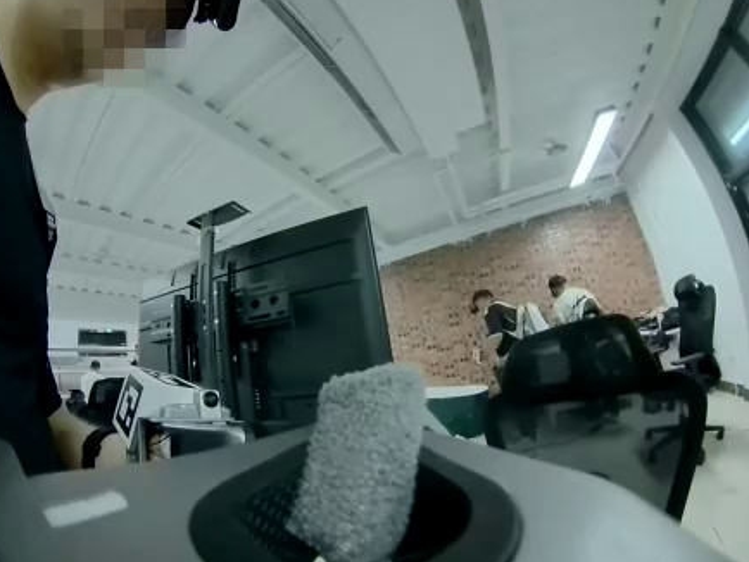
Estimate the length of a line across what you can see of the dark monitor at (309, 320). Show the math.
Real size ≈ 52.1 cm
Edges: (217, 337), (382, 308)
Apparent size = √((382 − 217)² + (337 − 308)²) = 168 px
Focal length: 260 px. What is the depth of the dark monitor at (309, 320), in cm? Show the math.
Depth = focal length × real size / apparent size = 260 × 52.1 / 168 = 80.6 cm
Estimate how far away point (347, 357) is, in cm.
77.4
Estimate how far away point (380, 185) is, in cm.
271.5
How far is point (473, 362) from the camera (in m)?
3.213
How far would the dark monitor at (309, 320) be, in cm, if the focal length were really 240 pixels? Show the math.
Depth = focal length × real size / apparent size = 240 × 52.1 / 168 = 74.4 cm
